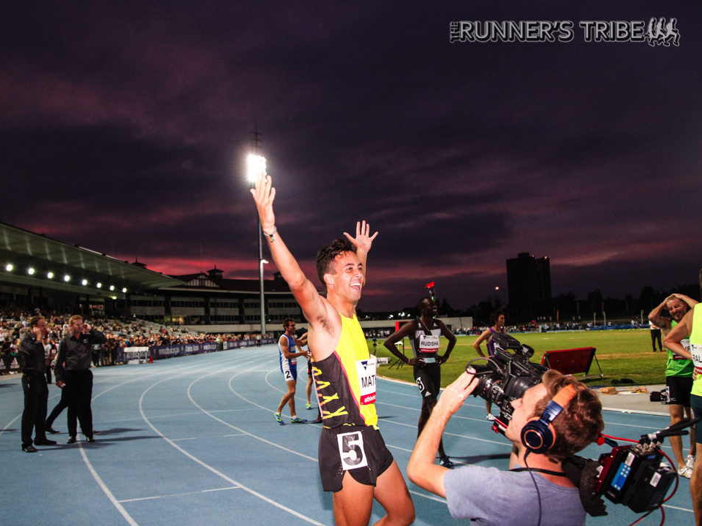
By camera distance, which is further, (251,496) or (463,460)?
(463,460)

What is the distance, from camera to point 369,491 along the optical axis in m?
2.75

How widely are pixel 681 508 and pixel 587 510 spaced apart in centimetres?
420

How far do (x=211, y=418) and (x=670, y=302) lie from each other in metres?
9.33

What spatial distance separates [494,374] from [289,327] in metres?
8.63

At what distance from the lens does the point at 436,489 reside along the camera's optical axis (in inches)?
78.5

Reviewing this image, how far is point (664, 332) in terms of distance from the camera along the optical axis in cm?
694

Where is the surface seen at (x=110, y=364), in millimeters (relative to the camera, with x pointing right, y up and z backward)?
(-15294, -6504, -29025)

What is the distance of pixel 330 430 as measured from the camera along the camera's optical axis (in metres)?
2.91

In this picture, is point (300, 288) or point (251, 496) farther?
point (251, 496)

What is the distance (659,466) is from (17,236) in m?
38.2

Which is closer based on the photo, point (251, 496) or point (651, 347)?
point (251, 496)

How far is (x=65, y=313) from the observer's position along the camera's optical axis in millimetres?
42847

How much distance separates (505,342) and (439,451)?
3839 mm

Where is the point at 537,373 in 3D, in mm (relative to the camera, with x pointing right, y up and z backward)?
(893, -533, -2196)

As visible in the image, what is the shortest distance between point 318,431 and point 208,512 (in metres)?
4.07

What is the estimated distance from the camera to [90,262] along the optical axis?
42825 mm

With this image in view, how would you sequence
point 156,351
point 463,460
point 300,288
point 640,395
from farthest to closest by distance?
point 156,351, point 640,395, point 463,460, point 300,288

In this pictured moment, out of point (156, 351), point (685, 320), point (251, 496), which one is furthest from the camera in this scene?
point (156, 351)

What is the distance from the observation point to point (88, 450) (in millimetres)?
7754

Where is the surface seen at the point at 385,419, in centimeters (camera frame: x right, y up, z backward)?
(75, -342, -994)

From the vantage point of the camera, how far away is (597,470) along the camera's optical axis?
5.83ft

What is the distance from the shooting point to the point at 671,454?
21.3 ft
